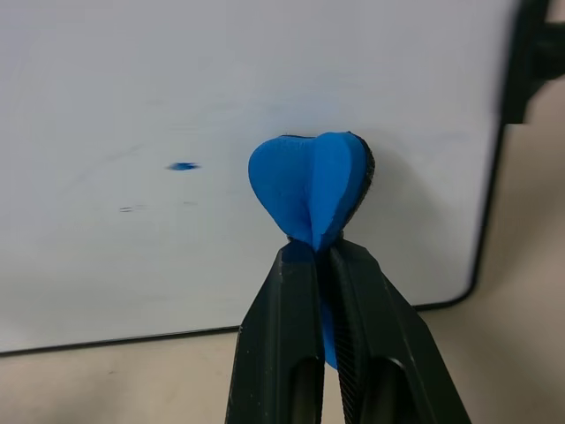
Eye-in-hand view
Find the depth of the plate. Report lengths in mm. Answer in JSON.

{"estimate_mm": null}

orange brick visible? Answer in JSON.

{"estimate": false}

